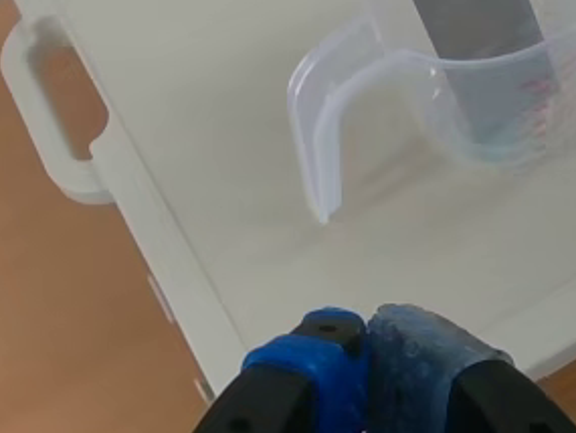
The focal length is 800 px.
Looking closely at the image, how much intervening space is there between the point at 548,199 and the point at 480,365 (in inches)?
10.16

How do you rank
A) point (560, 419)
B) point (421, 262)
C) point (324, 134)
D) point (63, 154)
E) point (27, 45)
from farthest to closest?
1. point (27, 45)
2. point (63, 154)
3. point (421, 262)
4. point (324, 134)
5. point (560, 419)

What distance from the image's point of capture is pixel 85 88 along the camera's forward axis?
46.4 cm

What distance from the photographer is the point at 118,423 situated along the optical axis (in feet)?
1.88

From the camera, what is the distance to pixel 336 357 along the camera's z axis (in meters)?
0.11

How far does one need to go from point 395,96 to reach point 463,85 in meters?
0.09

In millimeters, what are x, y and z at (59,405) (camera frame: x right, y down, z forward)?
(-174, 144, 593)

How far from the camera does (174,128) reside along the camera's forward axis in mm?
409

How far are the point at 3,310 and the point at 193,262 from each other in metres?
0.34

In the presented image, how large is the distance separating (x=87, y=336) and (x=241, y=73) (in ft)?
0.95

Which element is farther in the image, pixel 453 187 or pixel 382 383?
pixel 453 187

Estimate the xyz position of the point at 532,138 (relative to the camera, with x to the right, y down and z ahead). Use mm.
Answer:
(104, -32, 344)

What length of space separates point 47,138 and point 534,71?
26.9cm

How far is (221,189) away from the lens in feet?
1.26

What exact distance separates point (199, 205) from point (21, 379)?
31.3 centimetres

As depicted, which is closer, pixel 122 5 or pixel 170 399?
pixel 122 5

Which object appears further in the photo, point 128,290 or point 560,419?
point 128,290

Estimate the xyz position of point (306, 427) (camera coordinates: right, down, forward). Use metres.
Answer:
(0.002, 0.027, 0.099)

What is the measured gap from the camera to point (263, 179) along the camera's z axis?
38.3cm

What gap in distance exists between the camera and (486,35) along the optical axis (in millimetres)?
344

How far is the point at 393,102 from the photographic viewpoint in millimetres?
387

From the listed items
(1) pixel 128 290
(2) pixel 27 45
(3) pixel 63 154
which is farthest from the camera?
(1) pixel 128 290

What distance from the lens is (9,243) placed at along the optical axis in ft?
2.22
